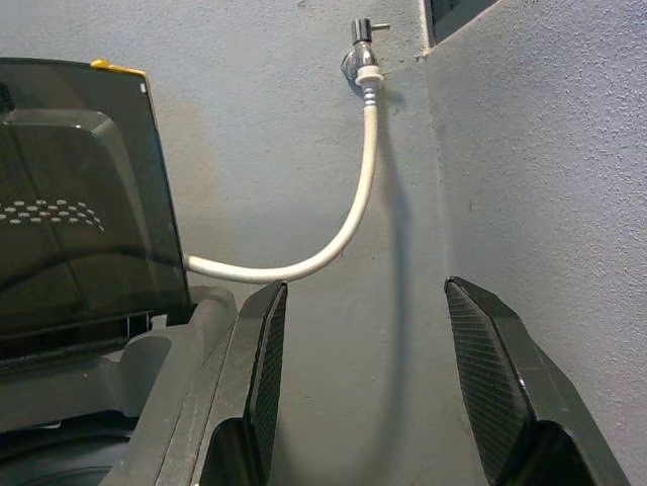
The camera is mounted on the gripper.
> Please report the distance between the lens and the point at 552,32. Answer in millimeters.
Around 360 millimeters.
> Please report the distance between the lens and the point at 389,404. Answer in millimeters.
Around 693 millimeters.
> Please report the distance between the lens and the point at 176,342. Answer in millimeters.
Around 395 millimeters.
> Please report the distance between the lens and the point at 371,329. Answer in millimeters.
Around 664 millimeters.
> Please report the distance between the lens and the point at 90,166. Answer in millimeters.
Around 429 millimeters.
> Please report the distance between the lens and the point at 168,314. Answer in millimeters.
Around 455 millimeters.
